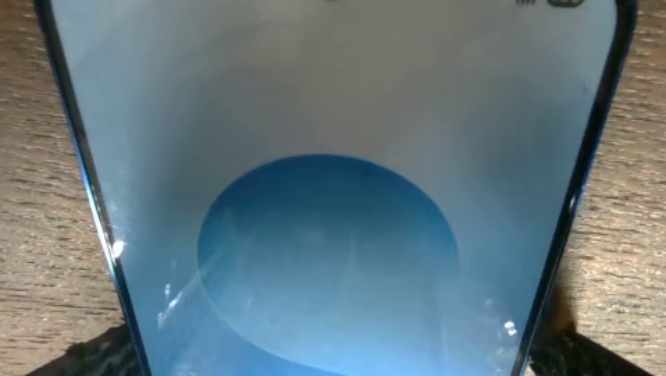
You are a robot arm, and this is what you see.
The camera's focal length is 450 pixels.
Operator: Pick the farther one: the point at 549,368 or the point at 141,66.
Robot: point at 549,368
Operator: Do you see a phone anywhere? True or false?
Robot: True.
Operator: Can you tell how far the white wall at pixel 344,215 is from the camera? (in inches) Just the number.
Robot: Not in view.
